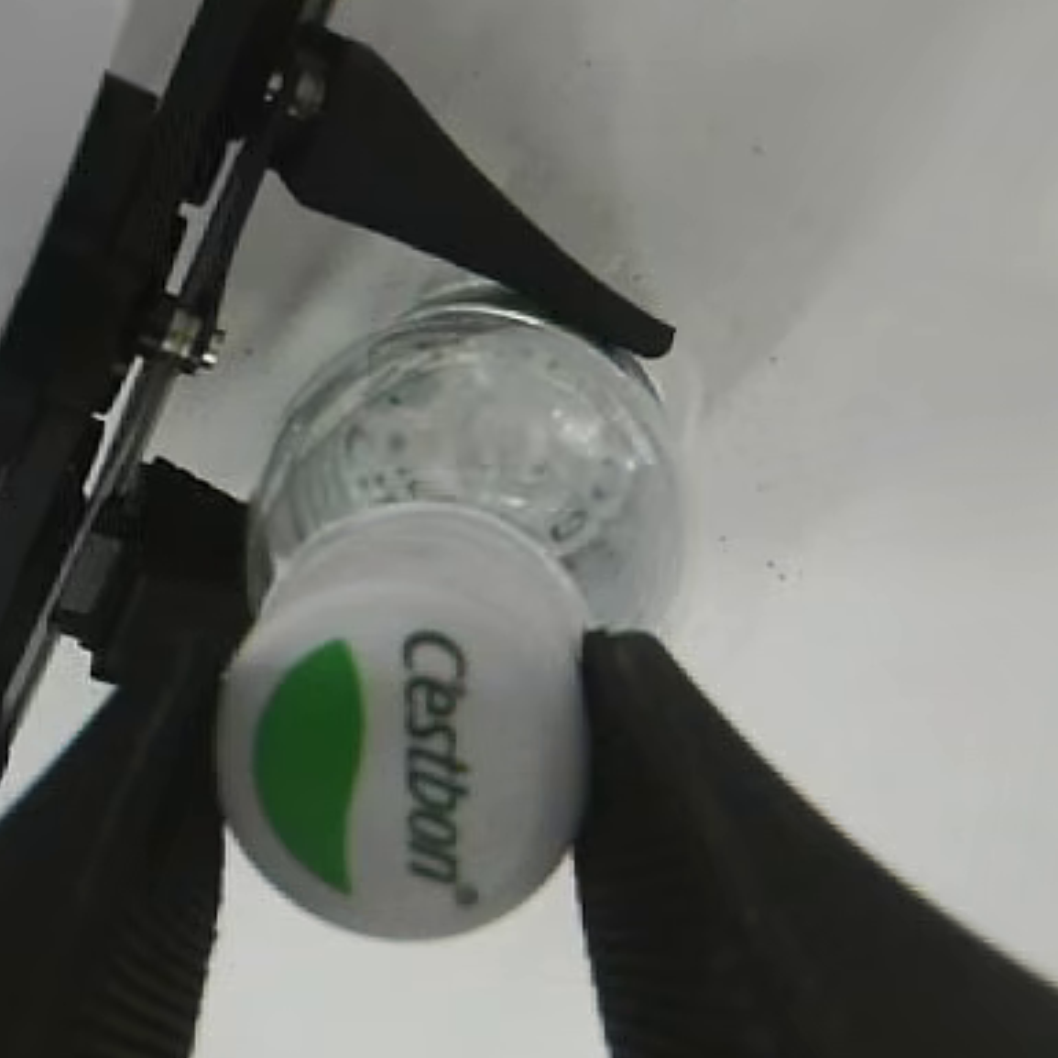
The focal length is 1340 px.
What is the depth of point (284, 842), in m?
0.101
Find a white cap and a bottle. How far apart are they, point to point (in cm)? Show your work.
White cap: at (402, 735), depth ≈ 9.8 cm
Bottle: at (386, 817), depth ≈ 9.9 cm
Difference across the image ≈ 0.6 cm
Depth difference = 9.9 - 9.8 = 0.1 cm
Straight-line distance = √(difference across the image² + depth difference²) = √(0.6² + 0.1²) = 0.6 cm
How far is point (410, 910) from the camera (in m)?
0.100
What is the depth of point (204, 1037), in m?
0.315
